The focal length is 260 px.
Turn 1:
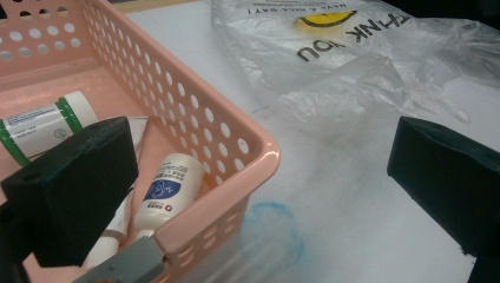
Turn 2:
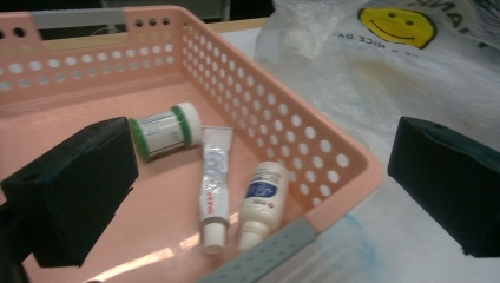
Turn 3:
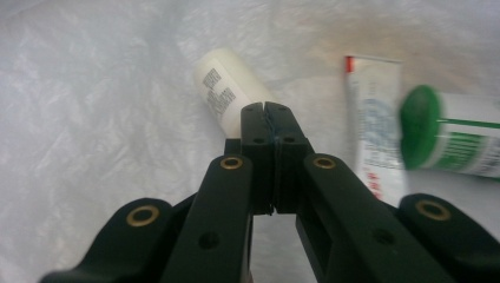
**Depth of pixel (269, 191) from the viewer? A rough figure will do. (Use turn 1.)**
20 centimeters.

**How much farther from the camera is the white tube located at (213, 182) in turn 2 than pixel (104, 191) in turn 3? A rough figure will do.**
8 centimeters.

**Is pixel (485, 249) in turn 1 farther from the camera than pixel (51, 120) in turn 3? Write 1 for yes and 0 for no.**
0

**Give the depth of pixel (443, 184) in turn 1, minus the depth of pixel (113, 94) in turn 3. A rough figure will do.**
-9 centimeters.

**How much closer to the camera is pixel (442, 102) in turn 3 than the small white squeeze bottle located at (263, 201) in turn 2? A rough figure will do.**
7 centimeters.

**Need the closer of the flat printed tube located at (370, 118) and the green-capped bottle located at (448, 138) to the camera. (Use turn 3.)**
The green-capped bottle.

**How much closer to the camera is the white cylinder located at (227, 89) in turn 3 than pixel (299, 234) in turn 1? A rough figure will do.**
6 centimeters.

